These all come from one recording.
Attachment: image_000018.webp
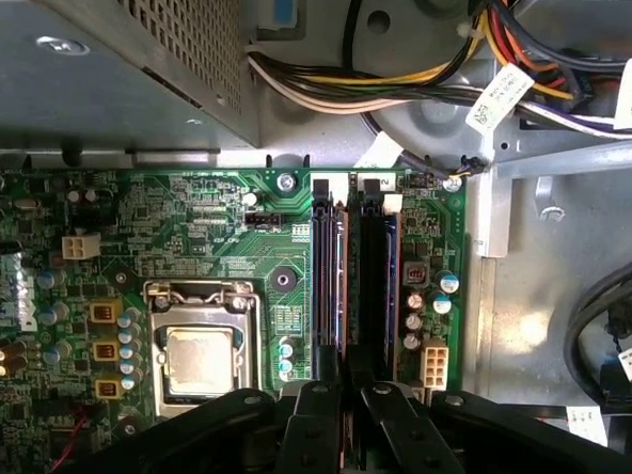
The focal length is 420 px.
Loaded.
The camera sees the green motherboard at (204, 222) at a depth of 0.19 m.
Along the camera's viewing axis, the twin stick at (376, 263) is 0.17 m out.
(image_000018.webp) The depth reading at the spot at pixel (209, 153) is 0.19 m.
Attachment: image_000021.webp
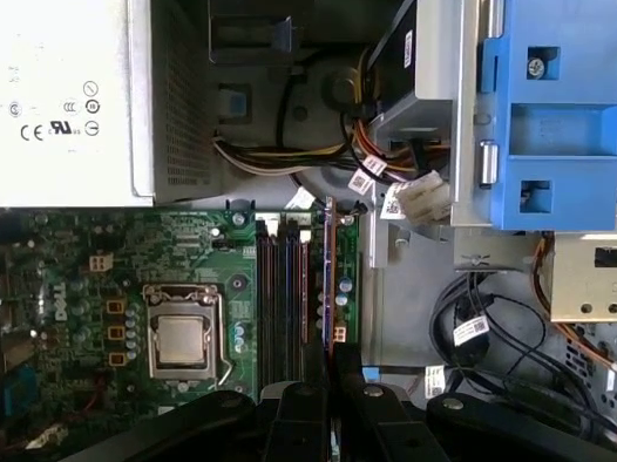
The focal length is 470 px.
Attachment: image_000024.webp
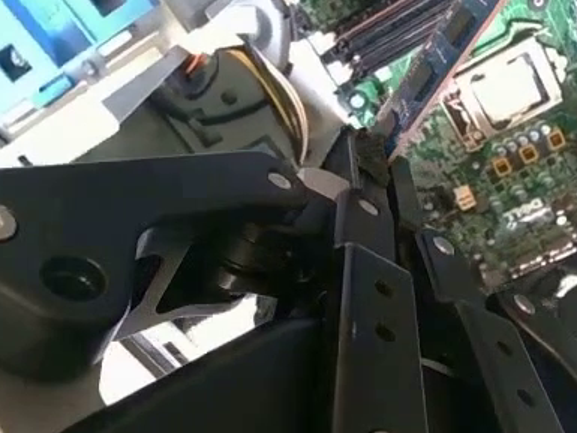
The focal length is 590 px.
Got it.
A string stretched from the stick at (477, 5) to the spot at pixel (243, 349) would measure 0.11 m.
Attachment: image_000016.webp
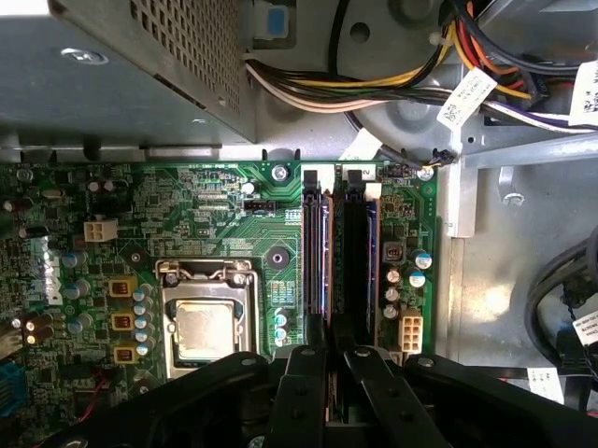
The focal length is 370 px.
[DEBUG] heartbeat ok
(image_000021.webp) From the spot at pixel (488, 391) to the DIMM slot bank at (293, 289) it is 0.15 m.
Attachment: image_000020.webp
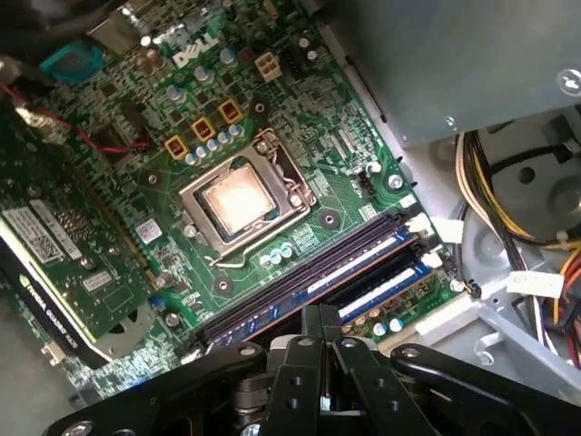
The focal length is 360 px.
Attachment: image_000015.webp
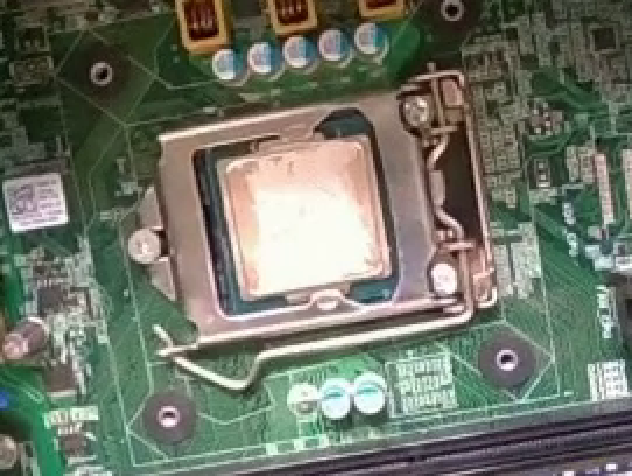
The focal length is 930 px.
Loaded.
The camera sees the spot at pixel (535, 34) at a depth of 0.20 m.
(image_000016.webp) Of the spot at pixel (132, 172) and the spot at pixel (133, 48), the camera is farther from the spot at pixel (132, 172).
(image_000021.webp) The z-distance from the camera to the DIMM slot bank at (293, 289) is 0.30 m.
